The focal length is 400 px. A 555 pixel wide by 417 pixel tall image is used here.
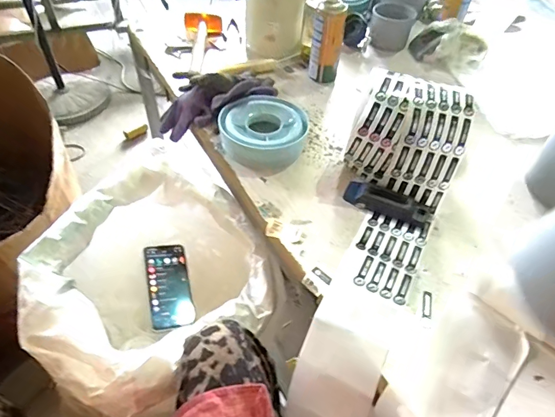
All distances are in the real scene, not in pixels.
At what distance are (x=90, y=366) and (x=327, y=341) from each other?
315mm

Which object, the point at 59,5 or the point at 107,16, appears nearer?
the point at 59,5

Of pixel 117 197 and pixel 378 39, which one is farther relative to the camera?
pixel 378 39

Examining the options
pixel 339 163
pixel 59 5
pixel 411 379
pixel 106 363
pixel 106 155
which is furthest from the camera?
pixel 59 5

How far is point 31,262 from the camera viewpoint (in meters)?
0.572

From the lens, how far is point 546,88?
841mm

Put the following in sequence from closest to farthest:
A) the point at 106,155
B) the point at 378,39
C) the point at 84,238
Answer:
the point at 84,238
the point at 378,39
the point at 106,155

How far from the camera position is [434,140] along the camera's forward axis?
0.581 metres

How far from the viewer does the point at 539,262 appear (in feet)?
1.316

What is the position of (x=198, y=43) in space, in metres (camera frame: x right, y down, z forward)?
(-0.181, -0.379, 0.911)

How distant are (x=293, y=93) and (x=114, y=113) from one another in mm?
1134

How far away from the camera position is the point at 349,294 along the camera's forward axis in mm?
525

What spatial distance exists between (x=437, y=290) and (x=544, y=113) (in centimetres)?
50.8

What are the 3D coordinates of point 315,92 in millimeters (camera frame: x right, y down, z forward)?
(83, -252, 866)

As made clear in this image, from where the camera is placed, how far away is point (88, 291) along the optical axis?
2.091 ft

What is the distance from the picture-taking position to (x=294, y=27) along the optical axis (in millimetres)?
896

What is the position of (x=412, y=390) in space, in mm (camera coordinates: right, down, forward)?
(152, 205, 449)

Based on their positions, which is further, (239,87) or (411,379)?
(239,87)

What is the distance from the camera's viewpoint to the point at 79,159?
154.3 centimetres

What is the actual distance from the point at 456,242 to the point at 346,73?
49.4 cm

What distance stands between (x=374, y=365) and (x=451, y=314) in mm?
126

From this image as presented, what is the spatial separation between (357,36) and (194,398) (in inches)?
34.53

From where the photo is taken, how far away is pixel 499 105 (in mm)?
822
